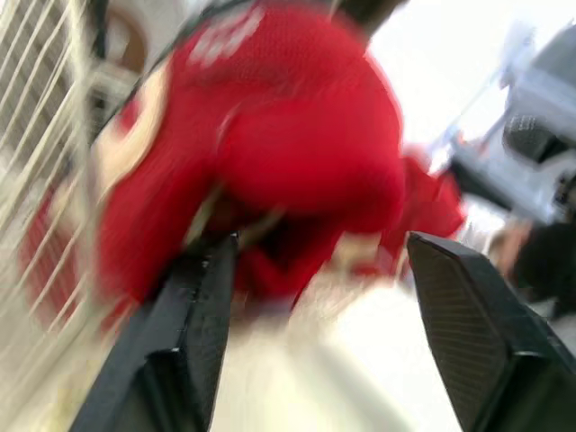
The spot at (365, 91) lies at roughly 81 millimetres from the camera.
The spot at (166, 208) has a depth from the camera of 71 millimetres.
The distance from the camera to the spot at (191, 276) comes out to 67 millimetres.
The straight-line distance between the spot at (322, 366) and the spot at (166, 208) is 281 millimetres.
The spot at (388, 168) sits 73 millimetres from the camera.
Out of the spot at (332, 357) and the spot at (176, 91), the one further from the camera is the spot at (332, 357).
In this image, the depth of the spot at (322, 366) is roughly 311 millimetres.
